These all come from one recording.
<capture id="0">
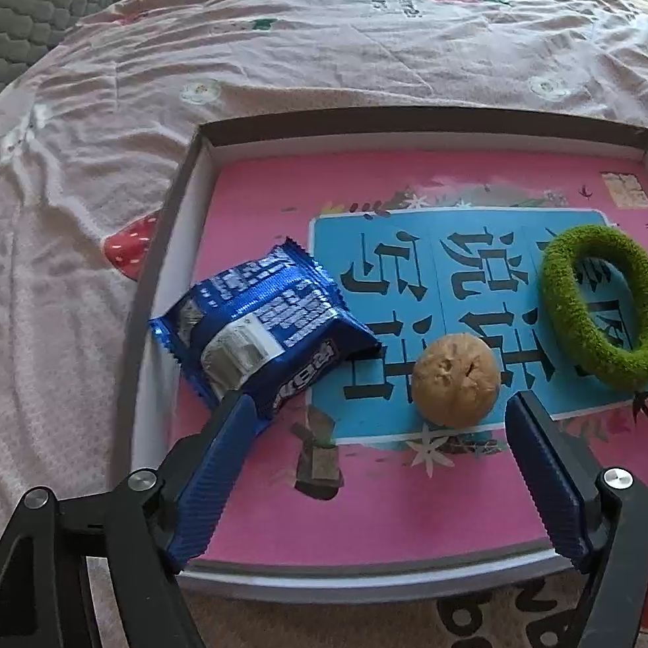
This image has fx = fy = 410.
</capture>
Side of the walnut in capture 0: right.
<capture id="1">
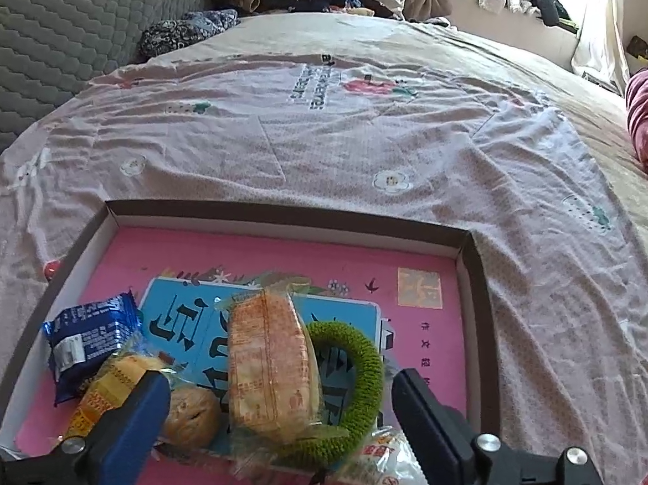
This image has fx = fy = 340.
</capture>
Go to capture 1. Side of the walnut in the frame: left.
